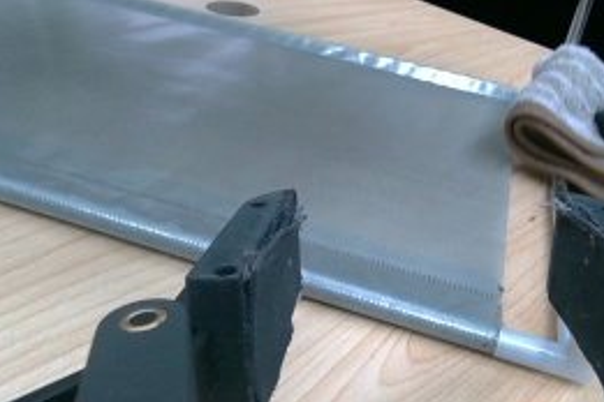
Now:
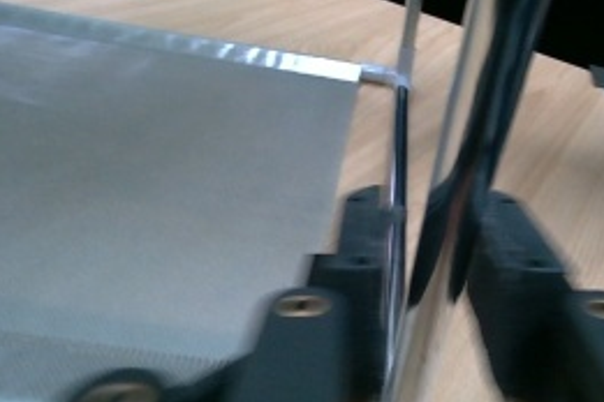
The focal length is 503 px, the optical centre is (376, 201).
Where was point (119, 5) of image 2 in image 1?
[316, 31]
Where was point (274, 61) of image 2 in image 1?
[448, 81]
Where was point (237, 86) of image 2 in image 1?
[423, 100]
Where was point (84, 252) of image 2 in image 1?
[345, 205]
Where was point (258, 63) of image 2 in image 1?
[434, 81]
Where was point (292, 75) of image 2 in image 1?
[465, 95]
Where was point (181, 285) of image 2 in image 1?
[420, 237]
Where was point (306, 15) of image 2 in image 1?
[465, 48]
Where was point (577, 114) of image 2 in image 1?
out of view
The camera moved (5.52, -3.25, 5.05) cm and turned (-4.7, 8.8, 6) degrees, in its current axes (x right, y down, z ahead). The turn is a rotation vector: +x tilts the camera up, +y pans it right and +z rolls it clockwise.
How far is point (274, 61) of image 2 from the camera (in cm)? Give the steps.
Match in image 1: (448, 81)
Lens distortion: small
Without the rotation = (448, 81) rotated by (4.7, -8.8, -6) degrees = (356, 35)
Parallax in x = 356 − 274 = 82 px
Pixels from centre = 356 − 376 = -20 px
Depth = (focal length × move right − pixels from centre × move ahead) ÷ parallax = (503 × 5.52 − (-20) × 5.05) ÷ 82 = (2776.56 − (-101)) ÷ 82 = 2877.56 ÷ 82 = 35.1 cm
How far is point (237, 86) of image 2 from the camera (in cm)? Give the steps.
Match in image 1: (423, 100)
Lens distortion: small
Without the rotation = (423, 100) rotated by (4.7, -8.8, -6) degrees = (333, 56)
Parallax in x = 333 − 237 = 96 px
Pixels from centre = 333 − 376 = -43 px
Depth = (focal length × move right − pixels from centre × move ahead) ÷ parallax = (503 × 5.52 − (-43) × 5.05) ÷ 96 = (2776.56 − (-217.15)) ÷ 96 = 2993.71 ÷ 96 = 31.2 cm
